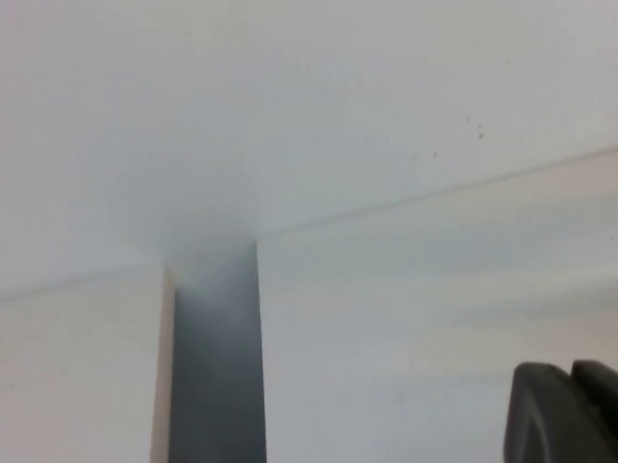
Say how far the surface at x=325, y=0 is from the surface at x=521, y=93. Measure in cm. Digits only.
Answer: 19.4
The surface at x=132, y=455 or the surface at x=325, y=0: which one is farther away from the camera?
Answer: surface at x=325, y=0
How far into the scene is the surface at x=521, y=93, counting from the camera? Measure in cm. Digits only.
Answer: 60.3
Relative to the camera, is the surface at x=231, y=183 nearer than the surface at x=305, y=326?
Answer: No.
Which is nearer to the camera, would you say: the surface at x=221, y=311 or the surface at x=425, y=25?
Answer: surface at x=425, y=25
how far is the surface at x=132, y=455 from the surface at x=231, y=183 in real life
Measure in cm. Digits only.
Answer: 26.2
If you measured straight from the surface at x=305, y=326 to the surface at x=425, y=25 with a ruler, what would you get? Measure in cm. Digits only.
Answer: 26.8
